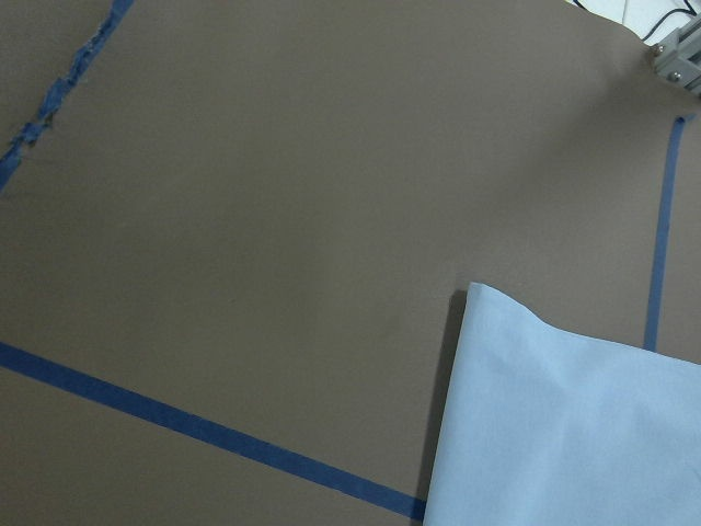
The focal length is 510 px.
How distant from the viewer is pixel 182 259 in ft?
0.900

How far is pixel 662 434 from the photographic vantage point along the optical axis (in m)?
0.320

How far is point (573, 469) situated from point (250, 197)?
24.5 cm

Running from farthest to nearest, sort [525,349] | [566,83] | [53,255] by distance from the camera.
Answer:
[566,83] → [525,349] → [53,255]

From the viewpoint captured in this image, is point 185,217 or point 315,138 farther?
point 315,138

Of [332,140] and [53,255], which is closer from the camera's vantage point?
[53,255]

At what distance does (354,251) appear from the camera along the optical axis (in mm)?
302

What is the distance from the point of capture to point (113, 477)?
0.236m

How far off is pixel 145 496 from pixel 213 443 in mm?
37

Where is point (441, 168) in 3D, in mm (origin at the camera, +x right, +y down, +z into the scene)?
(60, -65, 337)

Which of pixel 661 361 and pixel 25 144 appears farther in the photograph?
pixel 661 361

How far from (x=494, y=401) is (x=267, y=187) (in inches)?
7.14

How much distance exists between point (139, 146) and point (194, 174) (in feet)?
0.110

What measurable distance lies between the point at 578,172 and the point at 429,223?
0.129 metres

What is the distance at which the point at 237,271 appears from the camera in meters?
0.280

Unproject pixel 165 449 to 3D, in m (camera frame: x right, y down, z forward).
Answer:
(-0.089, 0.088, 0.245)

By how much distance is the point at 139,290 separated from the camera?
264 millimetres

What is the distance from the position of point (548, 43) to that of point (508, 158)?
0.385 feet

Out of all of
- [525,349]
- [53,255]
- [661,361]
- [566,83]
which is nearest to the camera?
[53,255]

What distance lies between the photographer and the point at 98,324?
0.833 feet

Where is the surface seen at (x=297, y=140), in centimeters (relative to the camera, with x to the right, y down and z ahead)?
(-3.3, -7.7, 31.4)

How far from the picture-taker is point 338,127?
1.066 ft

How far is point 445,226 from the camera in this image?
1.064ft
